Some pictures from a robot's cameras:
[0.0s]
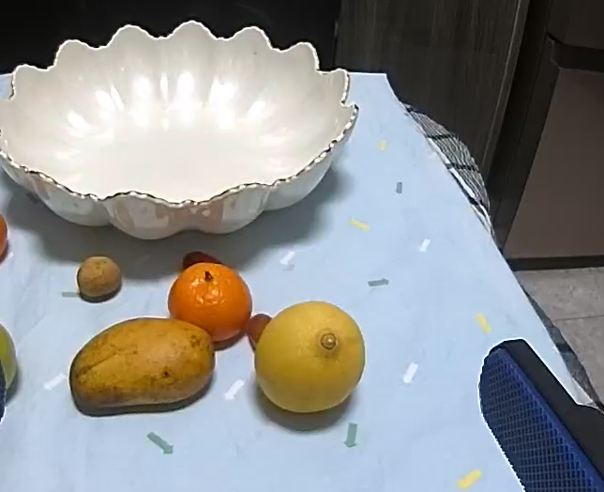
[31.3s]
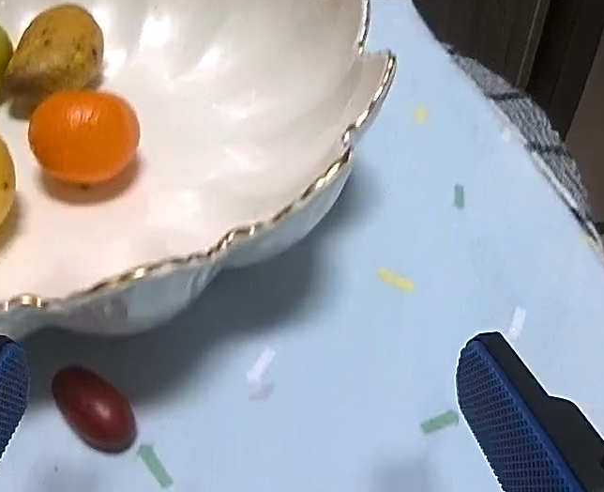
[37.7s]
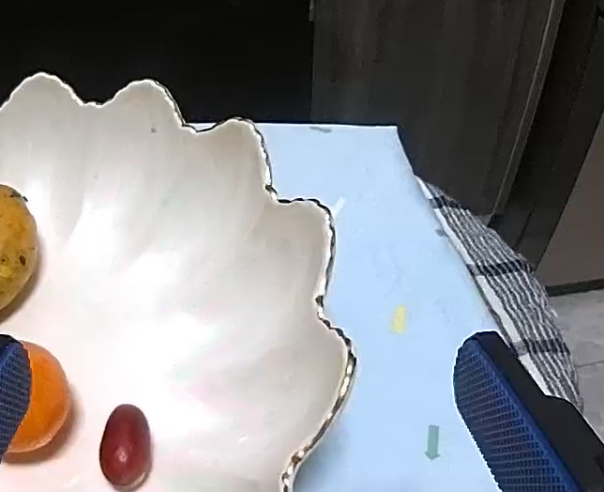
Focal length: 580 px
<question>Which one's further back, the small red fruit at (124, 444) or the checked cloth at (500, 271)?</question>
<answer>The checked cloth is the farther one.</answer>
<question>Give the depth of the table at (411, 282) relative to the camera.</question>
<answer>That's 27.9 centimeters.</answer>
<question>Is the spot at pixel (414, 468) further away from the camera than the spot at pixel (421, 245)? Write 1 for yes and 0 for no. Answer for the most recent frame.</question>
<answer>0</answer>
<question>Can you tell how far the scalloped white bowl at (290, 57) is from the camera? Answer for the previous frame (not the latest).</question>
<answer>Maybe 27.4 centimeters.</answer>
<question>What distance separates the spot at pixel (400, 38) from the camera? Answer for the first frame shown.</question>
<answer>Approximately 92.1 centimeters.</answer>
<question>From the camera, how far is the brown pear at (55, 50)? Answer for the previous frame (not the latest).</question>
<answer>The camera is 25.8 centimeters from the brown pear at (55, 50).</answer>
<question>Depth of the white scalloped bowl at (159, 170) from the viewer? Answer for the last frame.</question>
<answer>The white scalloped bowl at (159, 170) sits about 27.8 centimeters away.</answer>
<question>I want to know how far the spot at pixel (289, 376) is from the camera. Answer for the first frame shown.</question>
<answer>Depth: 26.2 centimeters.</answer>
